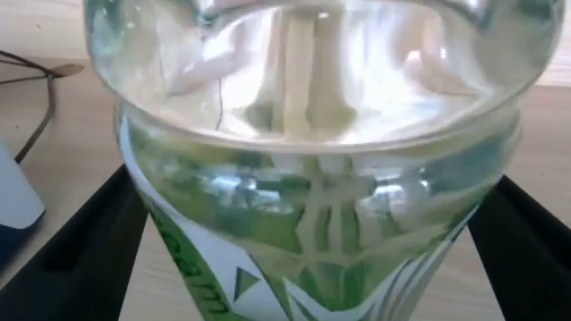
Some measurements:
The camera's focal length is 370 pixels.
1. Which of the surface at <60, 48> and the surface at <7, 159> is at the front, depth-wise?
the surface at <7, 159>
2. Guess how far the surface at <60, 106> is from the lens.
40.8 centimetres
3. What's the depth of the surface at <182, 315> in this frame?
19.2 centimetres
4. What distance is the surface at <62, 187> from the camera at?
28.8 centimetres
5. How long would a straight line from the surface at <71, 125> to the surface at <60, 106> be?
5.4 centimetres
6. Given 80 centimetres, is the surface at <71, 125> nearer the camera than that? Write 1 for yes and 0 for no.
1
